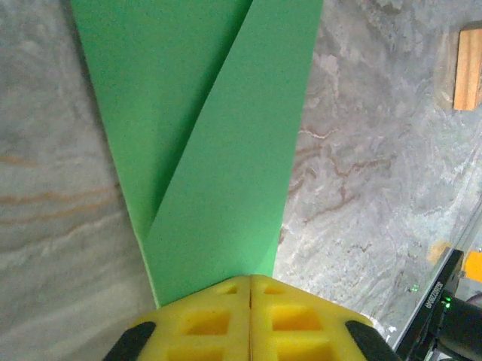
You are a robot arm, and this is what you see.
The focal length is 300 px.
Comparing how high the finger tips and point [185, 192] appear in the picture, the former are lower.
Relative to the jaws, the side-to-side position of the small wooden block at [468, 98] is 17.3cm to the right.
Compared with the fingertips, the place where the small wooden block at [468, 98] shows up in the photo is higher.
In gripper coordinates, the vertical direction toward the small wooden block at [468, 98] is up.
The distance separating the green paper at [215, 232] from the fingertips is 2.8cm.
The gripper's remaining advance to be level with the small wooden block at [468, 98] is 17.0cm.
